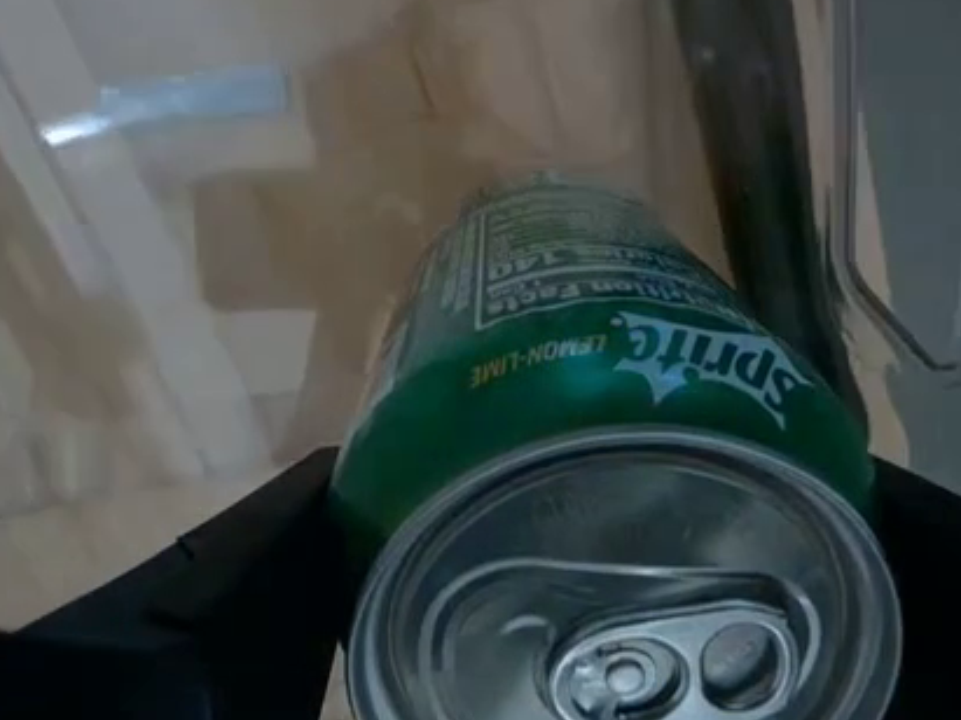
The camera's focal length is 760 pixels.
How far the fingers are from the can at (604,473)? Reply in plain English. From the end effector fingertips to the can at (604,473) it is 1.6 inches.
